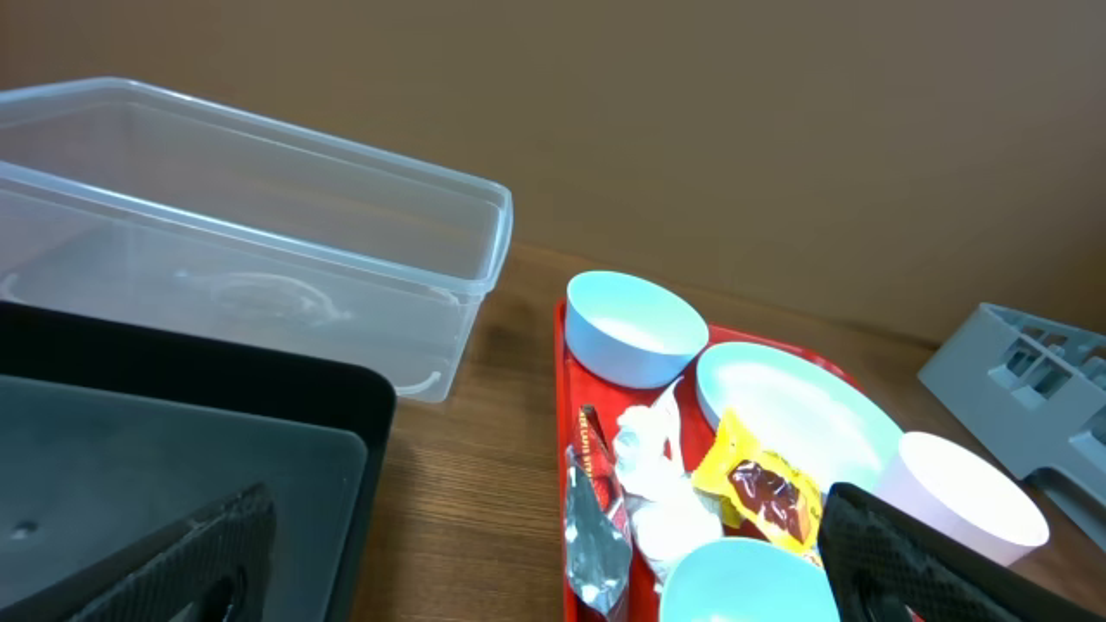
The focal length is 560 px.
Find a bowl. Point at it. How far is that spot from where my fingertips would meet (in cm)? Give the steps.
Where the fingertips would meet: pixel (548, 511), depth ~ 9.5 cm
Bowl: pixel (631, 348), depth ~ 40.5 cm
Ahead = object depth - fingertip depth = 40.5 - 9.5 = 31.0 cm
Right of the fingertips ~ 5.7 cm
Down from the fingertips ~ -0.9 cm
Straight-line distance = sqrt(ahead**2 + right**2 + down**2) = sqrt(31.0**2 + 5.7**2 + (-0.9)**2) = 31.5 cm
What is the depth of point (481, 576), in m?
0.272
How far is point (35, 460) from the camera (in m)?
0.250
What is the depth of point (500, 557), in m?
0.283
